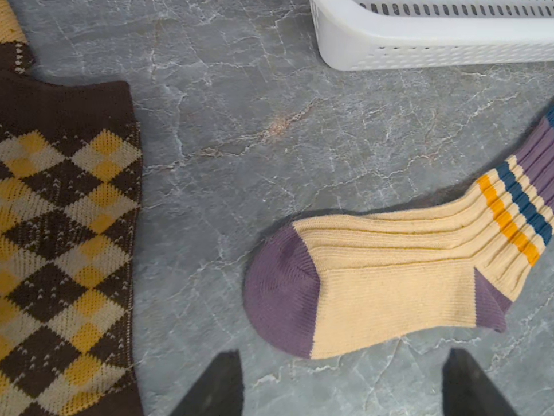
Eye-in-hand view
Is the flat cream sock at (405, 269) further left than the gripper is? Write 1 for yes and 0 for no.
0

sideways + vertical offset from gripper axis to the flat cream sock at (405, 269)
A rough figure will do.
Right: 5 centimetres / down: 9 centimetres.

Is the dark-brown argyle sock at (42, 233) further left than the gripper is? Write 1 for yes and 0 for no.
1

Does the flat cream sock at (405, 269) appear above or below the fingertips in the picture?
Above.

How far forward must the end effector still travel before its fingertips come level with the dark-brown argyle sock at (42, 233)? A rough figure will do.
About 10 centimetres.

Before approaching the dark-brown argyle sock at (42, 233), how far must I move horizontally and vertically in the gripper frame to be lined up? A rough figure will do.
Left: 15 centimetres / down: 3 centimetres.

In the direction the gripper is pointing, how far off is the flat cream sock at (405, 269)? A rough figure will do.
About 13 centimetres.

